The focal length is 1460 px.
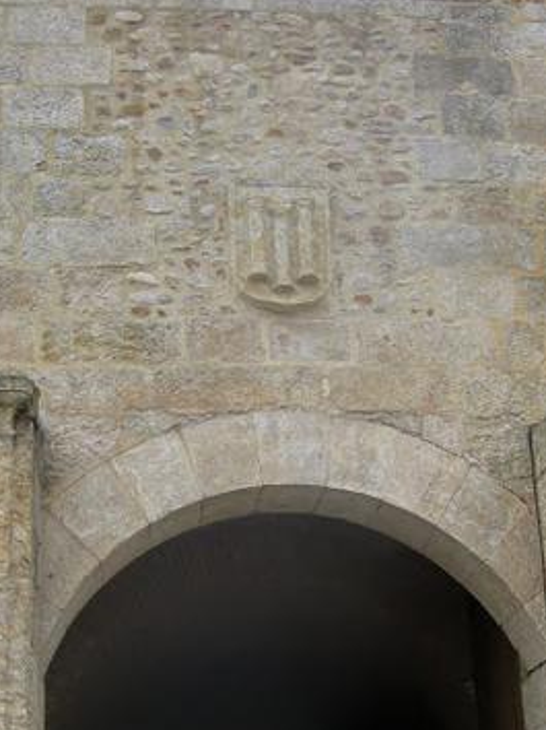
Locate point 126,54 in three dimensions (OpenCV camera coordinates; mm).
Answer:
(-632, -1335, 6413)

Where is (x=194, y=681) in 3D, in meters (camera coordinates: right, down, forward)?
(-0.60, 2.44, 11.14)

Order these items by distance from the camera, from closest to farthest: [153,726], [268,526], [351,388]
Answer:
[351,388] → [268,526] → [153,726]

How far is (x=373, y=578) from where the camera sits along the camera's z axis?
8.52m

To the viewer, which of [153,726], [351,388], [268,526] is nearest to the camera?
[351,388]

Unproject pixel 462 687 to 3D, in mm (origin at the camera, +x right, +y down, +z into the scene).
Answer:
(1091, 1853, 8317)

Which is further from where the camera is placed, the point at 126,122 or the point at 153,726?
the point at 153,726

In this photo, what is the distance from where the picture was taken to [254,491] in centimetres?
579

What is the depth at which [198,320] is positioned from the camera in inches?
235

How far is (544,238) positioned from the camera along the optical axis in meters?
6.31

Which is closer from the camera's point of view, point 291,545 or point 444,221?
point 444,221

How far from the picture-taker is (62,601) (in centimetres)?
549

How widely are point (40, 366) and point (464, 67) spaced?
2315 millimetres

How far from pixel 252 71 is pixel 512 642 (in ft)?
8.83

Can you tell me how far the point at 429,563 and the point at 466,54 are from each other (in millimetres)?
2856

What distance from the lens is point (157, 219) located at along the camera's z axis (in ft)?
20.1

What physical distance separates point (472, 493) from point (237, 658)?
5.22 m

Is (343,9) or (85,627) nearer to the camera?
(343,9)

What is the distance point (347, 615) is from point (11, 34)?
14.5 ft

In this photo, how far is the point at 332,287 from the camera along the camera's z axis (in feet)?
20.0

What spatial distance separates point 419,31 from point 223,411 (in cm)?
199

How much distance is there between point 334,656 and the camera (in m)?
10.1

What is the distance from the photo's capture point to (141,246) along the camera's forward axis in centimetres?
609
